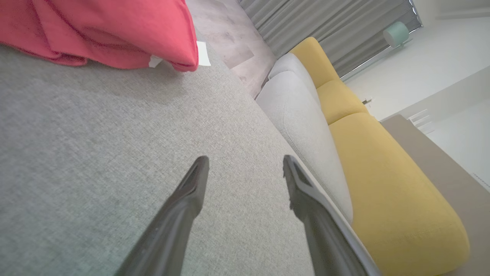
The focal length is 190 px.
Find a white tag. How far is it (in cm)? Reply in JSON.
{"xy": [203, 55], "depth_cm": 19.8}
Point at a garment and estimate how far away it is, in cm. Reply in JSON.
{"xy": [113, 32], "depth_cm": 12.3}
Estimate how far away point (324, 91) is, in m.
2.31
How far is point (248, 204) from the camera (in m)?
0.20
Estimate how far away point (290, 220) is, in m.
0.25
